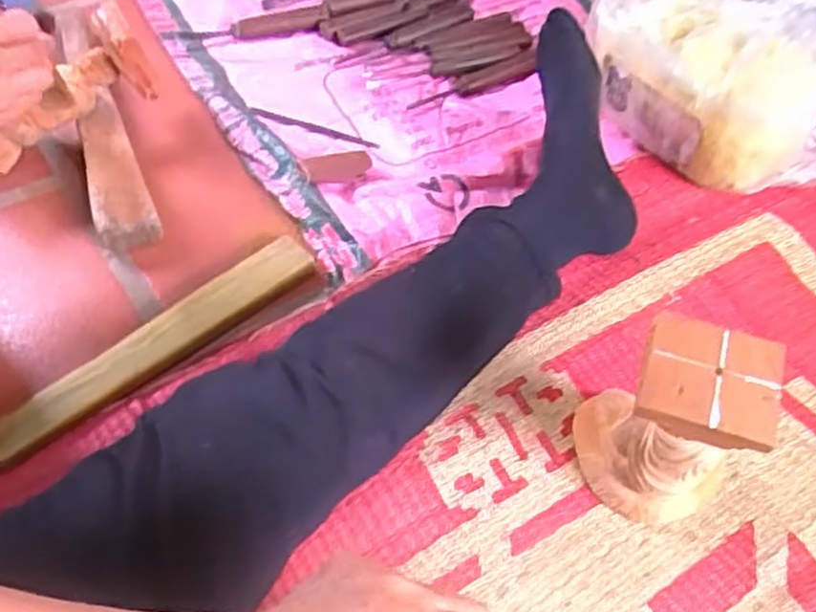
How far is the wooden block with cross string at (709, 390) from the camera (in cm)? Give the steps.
Endpoints: (641, 370), (780, 406)
Actual span ≈ 8.3 cm
Span in the image = sqrt((780 - 641)^2 + (406 - 370)^2) = 144 px
Focal length ≈ 750 px
Depth = focal length * actual span / span in the image = 750 * 8.3 / 144 = 43.2 cm
